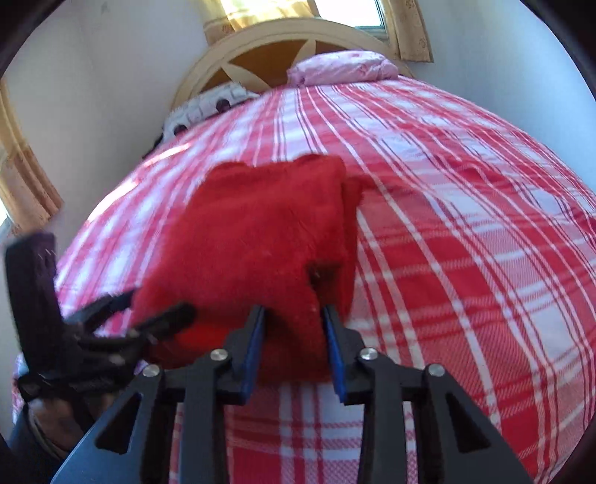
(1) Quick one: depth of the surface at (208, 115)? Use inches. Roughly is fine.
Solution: 41 inches or so.
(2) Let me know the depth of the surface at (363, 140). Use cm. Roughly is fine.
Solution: Roughly 34 centimetres from the viewpoint.
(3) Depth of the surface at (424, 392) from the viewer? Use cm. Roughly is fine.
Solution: Maybe 6 centimetres.
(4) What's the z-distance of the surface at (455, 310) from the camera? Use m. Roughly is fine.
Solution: About 0.12 metres from the camera.
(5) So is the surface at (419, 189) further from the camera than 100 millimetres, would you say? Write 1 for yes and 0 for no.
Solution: 1
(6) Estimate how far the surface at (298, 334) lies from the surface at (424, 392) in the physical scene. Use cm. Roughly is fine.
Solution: Somewhere around 7 centimetres.
